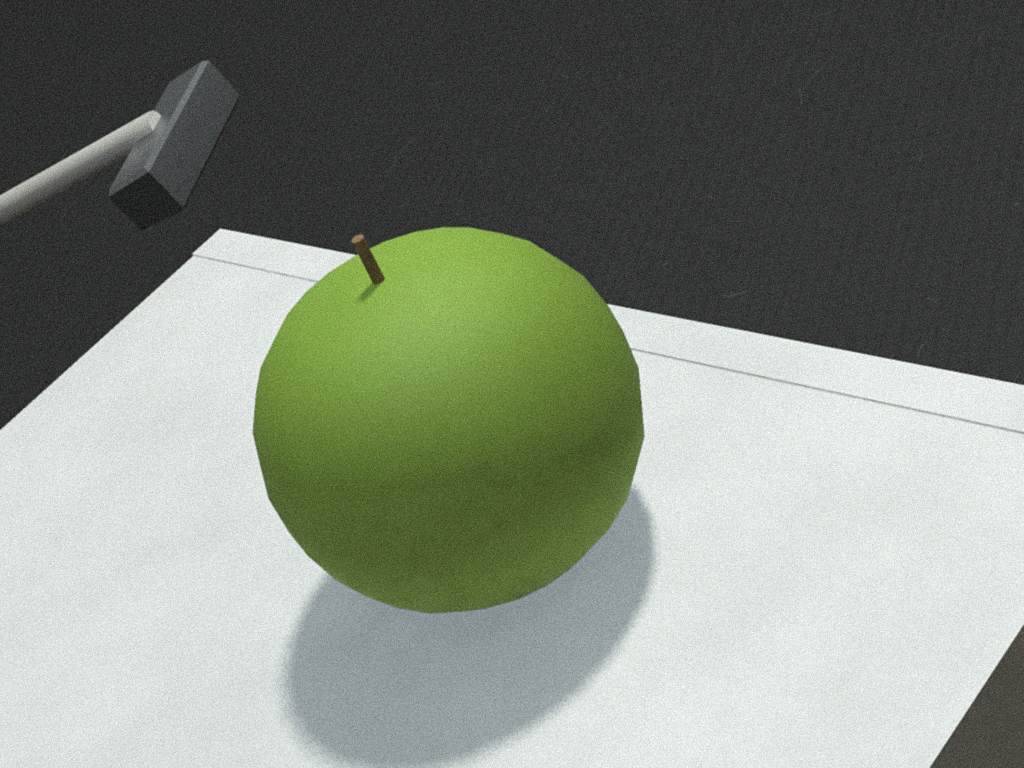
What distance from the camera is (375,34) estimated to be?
58.67 inches

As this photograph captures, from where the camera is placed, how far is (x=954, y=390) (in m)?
0.377

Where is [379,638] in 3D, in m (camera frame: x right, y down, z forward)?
(-0.028, 0.054, 0.383)

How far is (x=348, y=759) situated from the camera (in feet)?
1.179

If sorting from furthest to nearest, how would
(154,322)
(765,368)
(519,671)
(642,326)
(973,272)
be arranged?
(973,272), (154,322), (642,326), (765,368), (519,671)

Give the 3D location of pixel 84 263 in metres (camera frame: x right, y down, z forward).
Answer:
(-0.320, -0.090, 1.365)

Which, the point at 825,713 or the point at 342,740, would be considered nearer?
the point at 825,713

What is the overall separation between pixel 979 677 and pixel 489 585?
9.2 cm

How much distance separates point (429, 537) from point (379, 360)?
3.4 centimetres

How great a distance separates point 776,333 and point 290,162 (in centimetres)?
50.4

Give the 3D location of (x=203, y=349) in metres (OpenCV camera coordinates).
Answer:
(-0.085, -0.009, 0.500)

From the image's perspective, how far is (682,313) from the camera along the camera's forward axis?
3.423 feet

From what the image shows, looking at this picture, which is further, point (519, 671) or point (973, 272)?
point (973, 272)

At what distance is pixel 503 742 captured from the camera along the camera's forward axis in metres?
0.348

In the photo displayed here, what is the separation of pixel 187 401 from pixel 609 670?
0.573 ft

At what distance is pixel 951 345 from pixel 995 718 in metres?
0.636

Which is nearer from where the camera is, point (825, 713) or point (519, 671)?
point (825, 713)

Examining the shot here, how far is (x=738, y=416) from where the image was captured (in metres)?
0.396

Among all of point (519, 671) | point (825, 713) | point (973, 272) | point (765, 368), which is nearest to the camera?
point (825, 713)

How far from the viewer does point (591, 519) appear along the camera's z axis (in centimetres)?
35.0

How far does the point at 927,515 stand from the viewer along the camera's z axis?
1.158ft

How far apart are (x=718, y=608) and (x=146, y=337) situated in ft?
0.735

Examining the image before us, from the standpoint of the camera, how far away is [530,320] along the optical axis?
34.0 cm
